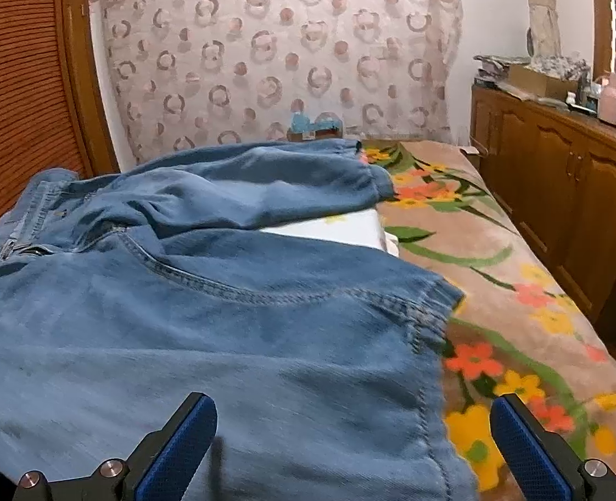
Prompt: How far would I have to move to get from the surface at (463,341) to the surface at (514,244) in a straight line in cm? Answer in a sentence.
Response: The actual distance between the surface at (463,341) and the surface at (514,244) is close to 31.3 cm.

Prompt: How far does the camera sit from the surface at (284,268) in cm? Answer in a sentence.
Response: The z-distance from the camera to the surface at (284,268) is 17.0 cm.

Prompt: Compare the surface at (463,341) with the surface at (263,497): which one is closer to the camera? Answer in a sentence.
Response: Between the surface at (463,341) and the surface at (263,497), the lens is nearest to the surface at (263,497).

